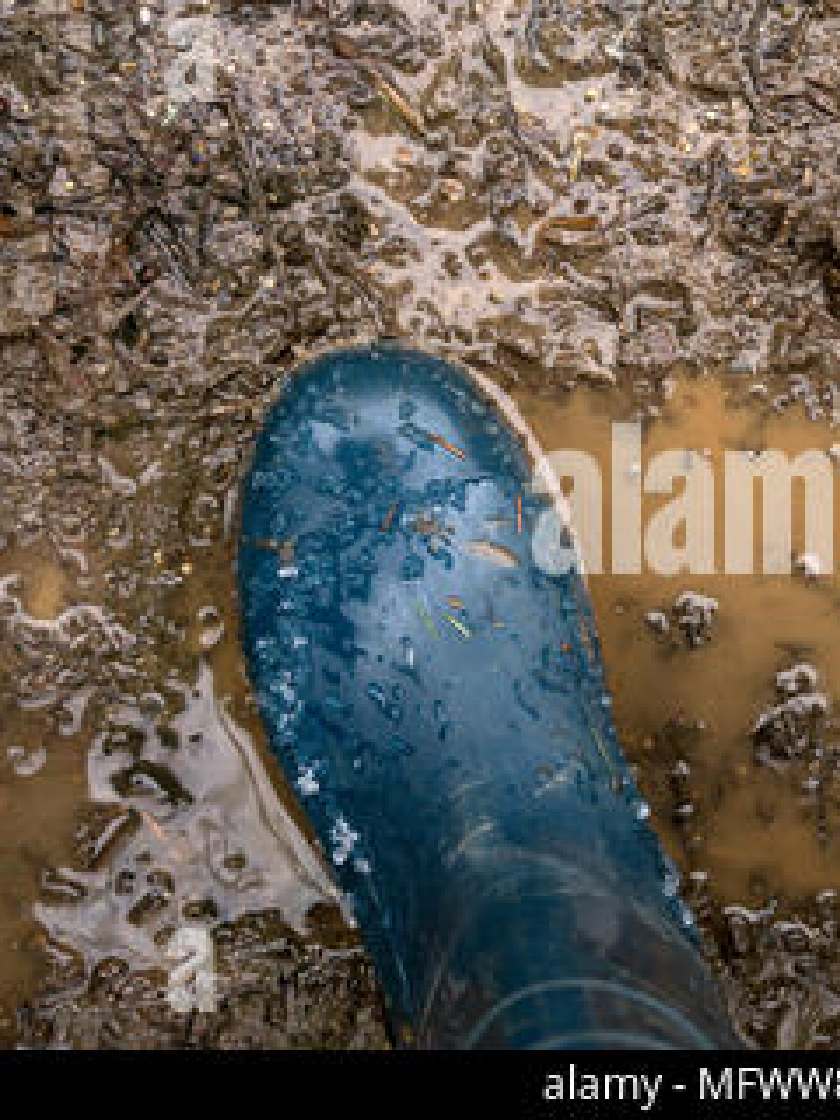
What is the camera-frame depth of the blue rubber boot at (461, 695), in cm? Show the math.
Opposite edges: (325, 353), (557, 1050)
Real size parallel to the image plane ≈ 23.9 cm
Size in the image = √((557 − 325)² + (1050 − 353)²) = 735 px
Focal length ≈ 2110 px
Distance from the camera = focal length × real size / size in the image = 2110 × 23.9 / 735 = 68.6 cm
